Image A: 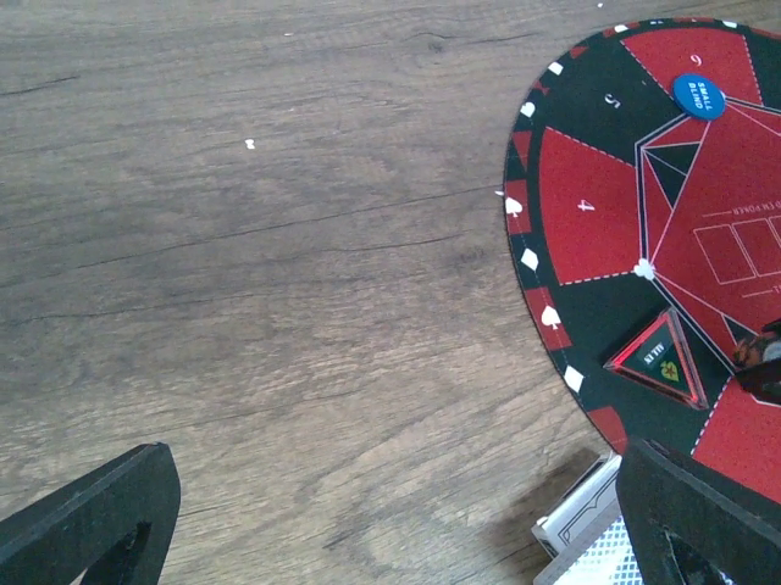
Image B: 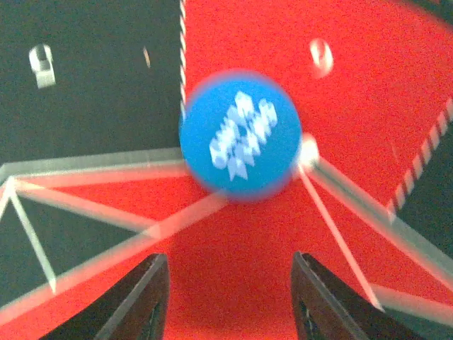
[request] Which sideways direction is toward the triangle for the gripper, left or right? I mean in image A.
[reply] right
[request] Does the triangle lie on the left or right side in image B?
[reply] left
